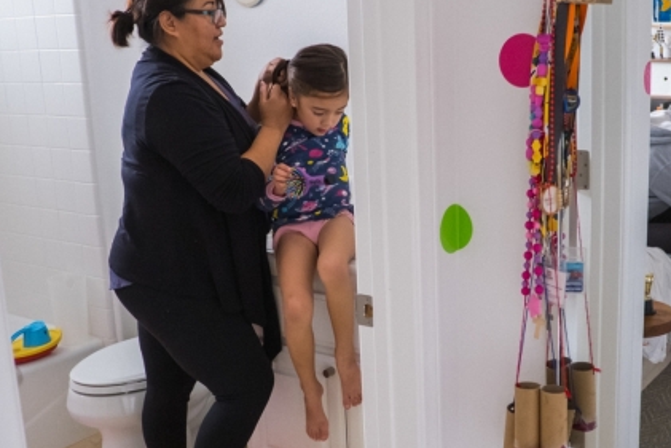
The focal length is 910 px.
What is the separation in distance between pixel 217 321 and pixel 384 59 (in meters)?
0.94

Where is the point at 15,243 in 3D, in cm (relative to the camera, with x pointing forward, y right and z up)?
(355, -122, -7)

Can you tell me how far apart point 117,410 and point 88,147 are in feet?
3.23

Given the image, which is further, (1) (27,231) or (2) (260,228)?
(1) (27,231)

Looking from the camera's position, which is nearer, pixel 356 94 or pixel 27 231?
pixel 356 94

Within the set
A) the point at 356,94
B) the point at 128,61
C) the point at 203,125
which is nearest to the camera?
the point at 356,94

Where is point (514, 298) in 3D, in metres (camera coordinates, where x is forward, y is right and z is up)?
(1.46, 0.29, -0.12)

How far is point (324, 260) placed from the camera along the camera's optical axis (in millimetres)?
2183

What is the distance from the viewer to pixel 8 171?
11.4ft

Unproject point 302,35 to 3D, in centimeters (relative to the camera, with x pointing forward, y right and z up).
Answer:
(278, -10, 57)

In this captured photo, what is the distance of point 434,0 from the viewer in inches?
55.7

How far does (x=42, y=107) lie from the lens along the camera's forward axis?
3.27 meters

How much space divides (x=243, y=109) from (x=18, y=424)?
1312mm

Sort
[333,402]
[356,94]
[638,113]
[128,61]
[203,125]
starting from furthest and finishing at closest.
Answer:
[128,61] → [333,402] → [203,125] → [356,94] → [638,113]

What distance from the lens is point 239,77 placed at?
299cm

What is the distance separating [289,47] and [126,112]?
871mm

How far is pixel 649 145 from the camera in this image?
1.30m

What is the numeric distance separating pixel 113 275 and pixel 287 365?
0.52m

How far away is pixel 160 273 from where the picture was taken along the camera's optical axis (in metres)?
2.13

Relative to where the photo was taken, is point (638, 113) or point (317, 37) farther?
point (317, 37)

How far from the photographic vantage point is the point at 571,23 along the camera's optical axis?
1291 millimetres

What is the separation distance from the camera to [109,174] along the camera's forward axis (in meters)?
3.21

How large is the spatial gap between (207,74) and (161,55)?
17 cm
